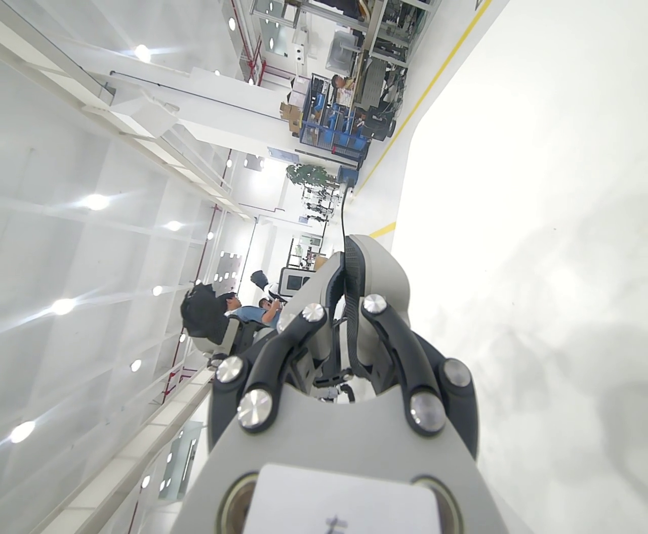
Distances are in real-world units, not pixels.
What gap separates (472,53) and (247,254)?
24.162 ft

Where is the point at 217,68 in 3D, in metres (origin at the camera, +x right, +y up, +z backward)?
(-3.145, 4.539, -5.633)

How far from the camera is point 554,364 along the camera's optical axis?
169 mm

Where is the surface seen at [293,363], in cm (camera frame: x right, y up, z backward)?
(-1.7, -3.8, -7.5)

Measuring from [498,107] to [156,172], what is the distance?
6443mm

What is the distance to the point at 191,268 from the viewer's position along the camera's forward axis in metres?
6.249

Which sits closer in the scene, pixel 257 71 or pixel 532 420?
pixel 532 420

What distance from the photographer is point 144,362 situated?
506.9cm

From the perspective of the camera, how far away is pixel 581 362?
154mm

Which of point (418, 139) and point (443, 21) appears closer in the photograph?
point (418, 139)

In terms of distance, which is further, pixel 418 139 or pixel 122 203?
pixel 122 203

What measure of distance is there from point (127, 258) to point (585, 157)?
19.958 feet

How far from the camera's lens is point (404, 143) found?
2.746 meters

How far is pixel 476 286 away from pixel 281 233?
723.0 cm

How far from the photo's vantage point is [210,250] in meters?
6.741

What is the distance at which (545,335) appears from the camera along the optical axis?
179 mm

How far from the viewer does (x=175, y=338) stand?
6030 mm

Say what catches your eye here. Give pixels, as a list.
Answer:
- thin black plastic zip tie (343,221)
